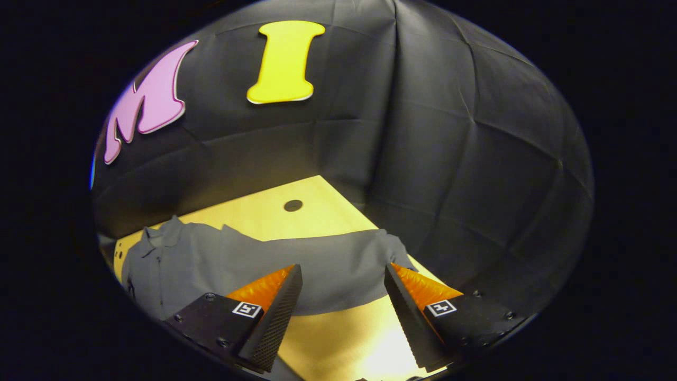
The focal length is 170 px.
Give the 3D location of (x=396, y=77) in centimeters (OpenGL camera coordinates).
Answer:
(19.8, 45.9, -42.5)

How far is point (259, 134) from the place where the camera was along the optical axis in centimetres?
36.8

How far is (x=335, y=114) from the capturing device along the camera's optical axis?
1.457 feet

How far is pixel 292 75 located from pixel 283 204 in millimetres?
406

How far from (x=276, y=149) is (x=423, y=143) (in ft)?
1.460

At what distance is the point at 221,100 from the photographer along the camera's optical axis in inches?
10.09

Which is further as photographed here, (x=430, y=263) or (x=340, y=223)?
(x=430, y=263)

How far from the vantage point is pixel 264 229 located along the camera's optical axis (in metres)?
0.374

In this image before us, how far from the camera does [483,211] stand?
0.407 m

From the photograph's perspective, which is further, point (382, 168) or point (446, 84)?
point (382, 168)

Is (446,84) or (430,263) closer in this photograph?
(446,84)

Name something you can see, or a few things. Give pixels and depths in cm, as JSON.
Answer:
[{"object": "outstretched sleeve", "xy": [328, 264], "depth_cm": 28.6}]

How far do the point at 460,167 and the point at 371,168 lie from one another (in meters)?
0.319

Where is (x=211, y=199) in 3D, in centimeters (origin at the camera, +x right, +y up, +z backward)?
(-36.6, -1.4, -38.2)

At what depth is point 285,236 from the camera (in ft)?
1.163

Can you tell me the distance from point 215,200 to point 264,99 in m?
0.341

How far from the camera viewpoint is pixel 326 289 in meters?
0.237

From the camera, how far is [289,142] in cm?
42.7
